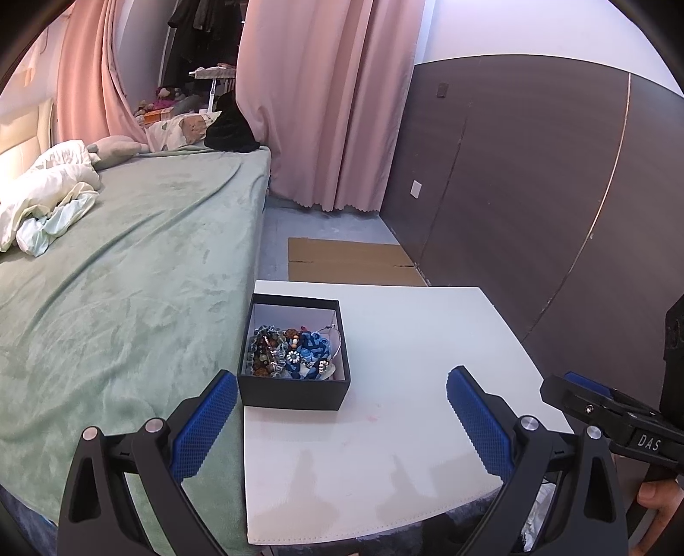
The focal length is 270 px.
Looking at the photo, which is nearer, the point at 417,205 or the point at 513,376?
the point at 513,376

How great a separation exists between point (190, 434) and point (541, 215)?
36.35 inches

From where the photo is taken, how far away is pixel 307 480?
0.622 feet

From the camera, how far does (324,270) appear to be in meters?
1.268

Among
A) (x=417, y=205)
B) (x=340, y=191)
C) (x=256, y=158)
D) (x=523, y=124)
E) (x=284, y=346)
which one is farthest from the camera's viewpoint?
(x=340, y=191)

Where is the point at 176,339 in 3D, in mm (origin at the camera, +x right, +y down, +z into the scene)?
(-213, 75, 287)

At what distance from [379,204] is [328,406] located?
5.660 feet

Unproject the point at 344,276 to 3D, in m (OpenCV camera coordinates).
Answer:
(0.012, -0.009, 1.257)

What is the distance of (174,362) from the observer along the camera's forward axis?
260 millimetres

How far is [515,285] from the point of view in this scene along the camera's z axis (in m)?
0.758

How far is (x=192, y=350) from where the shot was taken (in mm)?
282

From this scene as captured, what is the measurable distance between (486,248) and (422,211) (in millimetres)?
531

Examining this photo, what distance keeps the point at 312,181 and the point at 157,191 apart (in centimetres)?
106.4

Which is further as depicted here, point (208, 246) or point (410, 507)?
point (208, 246)

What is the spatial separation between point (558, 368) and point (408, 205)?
121.1cm

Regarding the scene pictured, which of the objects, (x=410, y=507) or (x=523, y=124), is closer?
(x=410, y=507)

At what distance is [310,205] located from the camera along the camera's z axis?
5.699 feet

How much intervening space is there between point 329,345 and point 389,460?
151 mm

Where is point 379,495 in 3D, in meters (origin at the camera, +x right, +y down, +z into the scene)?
(0.035, 0.201, 0.184)

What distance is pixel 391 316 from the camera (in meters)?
0.403

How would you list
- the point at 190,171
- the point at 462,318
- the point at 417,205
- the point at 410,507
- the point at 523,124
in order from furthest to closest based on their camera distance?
the point at 417,205 > the point at 190,171 > the point at 523,124 > the point at 462,318 > the point at 410,507

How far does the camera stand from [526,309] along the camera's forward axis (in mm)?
703

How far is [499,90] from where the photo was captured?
723 millimetres
